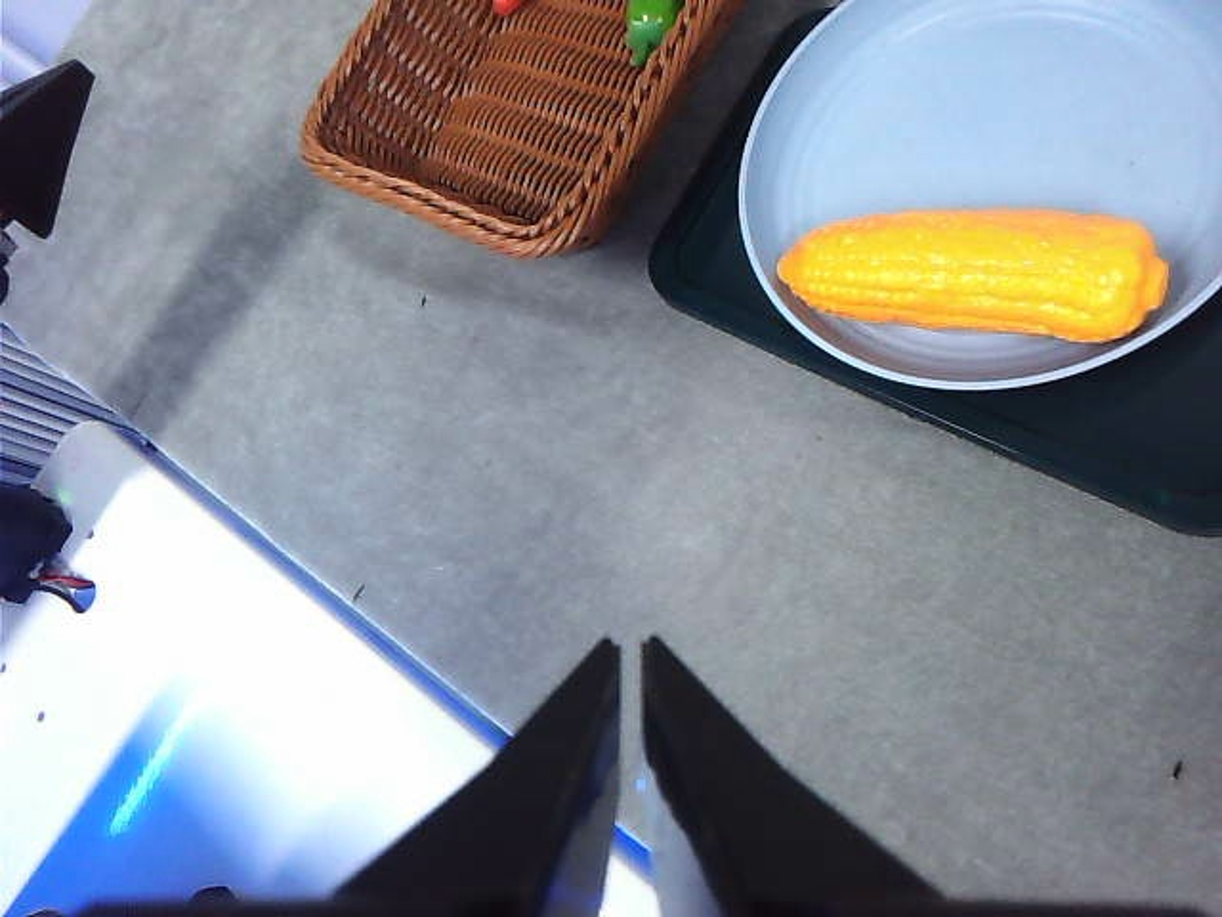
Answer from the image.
- check: width of the corn < 2cm? Return a boolean.
- False
- depth from camera for the corn
Answer in a sentence.
- The corn sits about 29.8cm away.
- Compute the depth of the black rectangular tray in camera coordinates. Answer in a sentence.
- It's about 31.0cm away.
